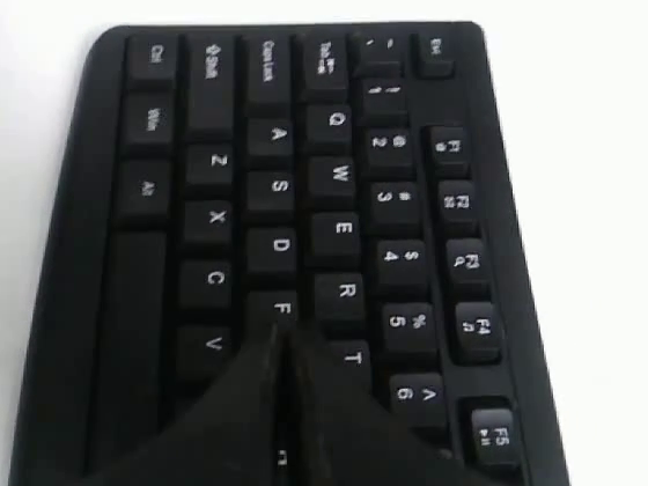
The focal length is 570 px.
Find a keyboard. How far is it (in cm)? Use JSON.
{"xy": [260, 177], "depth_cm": 17.6}
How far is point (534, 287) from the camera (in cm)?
18.6
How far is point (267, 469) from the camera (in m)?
0.06
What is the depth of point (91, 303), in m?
0.16
